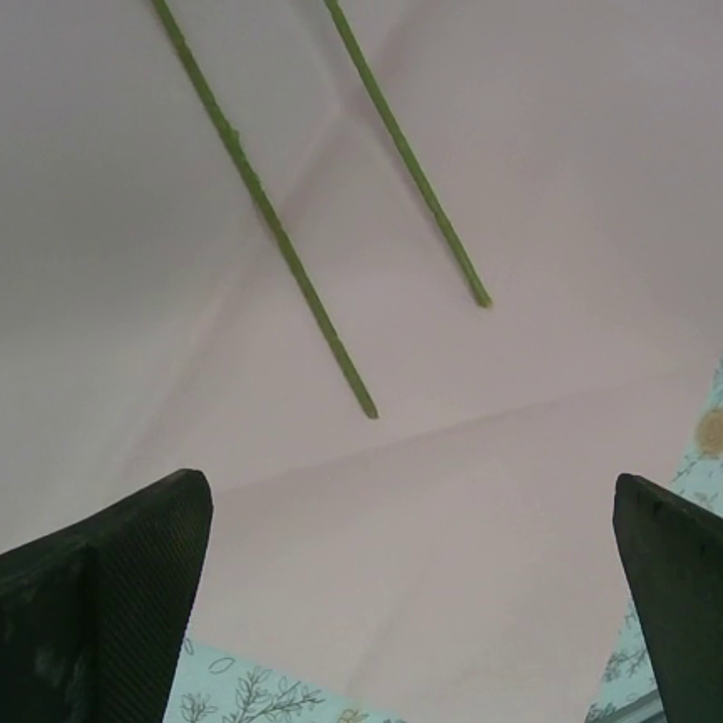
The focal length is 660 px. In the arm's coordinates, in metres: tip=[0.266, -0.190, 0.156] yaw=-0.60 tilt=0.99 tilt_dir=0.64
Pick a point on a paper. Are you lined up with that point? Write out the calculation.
Paper: pixel (96, 327)
Going straight down, the gripper lands at: (263, 458)
Gap right in the picture ≈ -0.066 m
Gap up in the picture ≈ 0.052 m
Picture right, in the arm's axes = (cos(yaw), sin(yaw)) = (cos(-0.60), sin(-0.60)) = (0.825, -0.565)
Picture up, in the arm's axes = (-sin(yaw), cos(yaw)) = (0.565, 0.825)
Move = gap right × picture right + gap up × picture up = -0.066 × (0.825, -0.565) + 0.052 × (0.565, 0.825) = (-0.025, 0.080) m
New position = tip + move = (0.266, -0.190) + (-0.025, 0.080) = (0.241, -0.110) m
Distance to move = √((-0.025)² + 0.080²) = 0.084 m
Lined up (within 0.02 m)? 0.084 ≥ 0.02, so no
